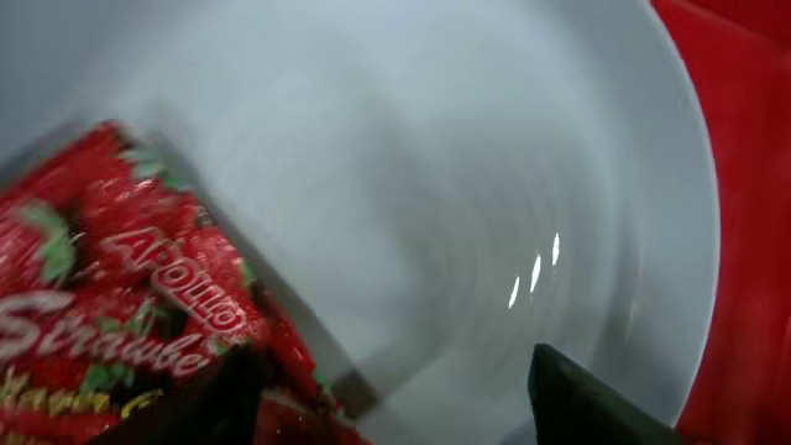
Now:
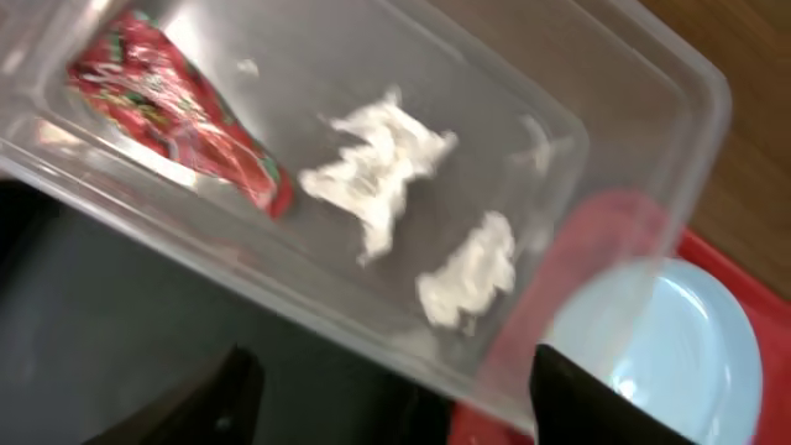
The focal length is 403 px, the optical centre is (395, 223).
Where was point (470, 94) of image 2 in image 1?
out of view
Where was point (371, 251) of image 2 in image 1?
out of view
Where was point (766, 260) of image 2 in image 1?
out of view
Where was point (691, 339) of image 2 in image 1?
[508, 103]
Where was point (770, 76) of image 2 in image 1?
out of view
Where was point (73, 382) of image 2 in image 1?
out of view
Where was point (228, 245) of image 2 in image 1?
out of view
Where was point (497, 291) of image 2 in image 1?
out of view
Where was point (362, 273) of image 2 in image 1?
out of view
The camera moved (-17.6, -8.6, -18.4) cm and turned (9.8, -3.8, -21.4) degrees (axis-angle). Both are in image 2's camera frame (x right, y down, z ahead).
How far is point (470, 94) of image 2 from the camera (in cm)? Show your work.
Match in image 1: out of view, so can't triangulate
Estimated depth ≈ 26.5 cm
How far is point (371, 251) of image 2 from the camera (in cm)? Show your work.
Match in image 1: out of view, so can't triangulate
Estimated depth ≈ 24.9 cm
